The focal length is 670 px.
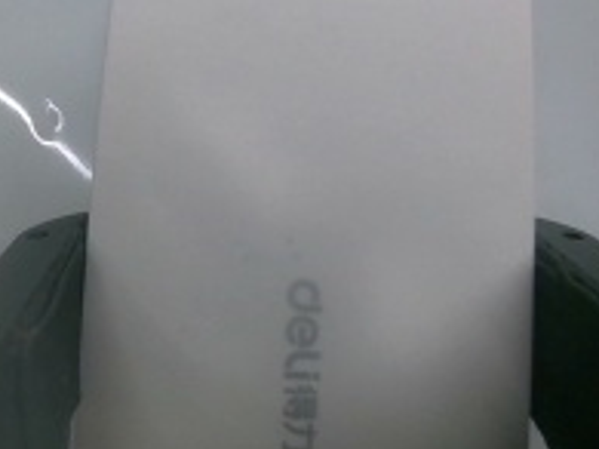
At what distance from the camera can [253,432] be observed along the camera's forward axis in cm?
8.3

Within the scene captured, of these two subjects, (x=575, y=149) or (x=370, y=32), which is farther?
(x=575, y=149)

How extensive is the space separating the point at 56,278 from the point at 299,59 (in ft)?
0.137

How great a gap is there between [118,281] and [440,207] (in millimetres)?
42

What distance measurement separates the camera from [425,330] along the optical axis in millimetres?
85

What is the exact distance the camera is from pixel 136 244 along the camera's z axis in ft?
0.280

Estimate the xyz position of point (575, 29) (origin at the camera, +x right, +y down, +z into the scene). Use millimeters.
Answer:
(50, -35, 125)

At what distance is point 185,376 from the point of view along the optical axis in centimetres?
8.4

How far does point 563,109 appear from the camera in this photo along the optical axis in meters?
0.126

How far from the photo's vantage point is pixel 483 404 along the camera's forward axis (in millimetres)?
86

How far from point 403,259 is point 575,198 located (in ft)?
0.183

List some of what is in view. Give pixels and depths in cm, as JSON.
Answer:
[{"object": "eraser", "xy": [314, 250], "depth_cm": 8.5}]

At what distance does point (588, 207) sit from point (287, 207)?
0.221ft

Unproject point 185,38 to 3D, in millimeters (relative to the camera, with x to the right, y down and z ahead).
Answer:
(-15, -25, 88)

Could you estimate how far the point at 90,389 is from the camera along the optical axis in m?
0.085

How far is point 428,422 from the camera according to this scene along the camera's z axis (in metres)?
0.084

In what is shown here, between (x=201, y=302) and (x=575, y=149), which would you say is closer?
(x=201, y=302)

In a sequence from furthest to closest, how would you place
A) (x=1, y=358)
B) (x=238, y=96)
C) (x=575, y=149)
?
(x=575, y=149), (x=238, y=96), (x=1, y=358)
